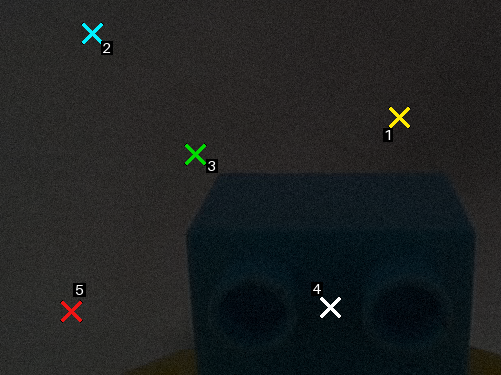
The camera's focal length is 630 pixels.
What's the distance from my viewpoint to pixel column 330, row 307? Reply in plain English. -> Pixel column 330, row 307 appears at a camera distance of 6.7 centimeters.
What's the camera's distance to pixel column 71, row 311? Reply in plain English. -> By my estimate, pixel column 71, row 311 is 20.9 centimeters from the camera.
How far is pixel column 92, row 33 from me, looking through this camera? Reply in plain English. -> Along the camera's viewing axis, pixel column 92, row 33 is 19.4 centimeters out.
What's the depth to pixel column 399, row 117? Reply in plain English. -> The camera sees pixel column 399, row 117 at a depth of 16.4 centimeters.
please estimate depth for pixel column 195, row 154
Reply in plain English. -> From where the picture was taken, pixel column 195, row 154 is about 18.7 centimeters away.
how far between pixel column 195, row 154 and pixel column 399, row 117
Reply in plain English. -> The distance of pixel column 195, row 154 from pixel column 399, row 117 is about 6.0 centimeters.
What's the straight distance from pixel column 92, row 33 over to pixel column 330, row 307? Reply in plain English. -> Between pixel column 92, row 33 and pixel column 330, row 307, the distance is 15.1 centimeters.
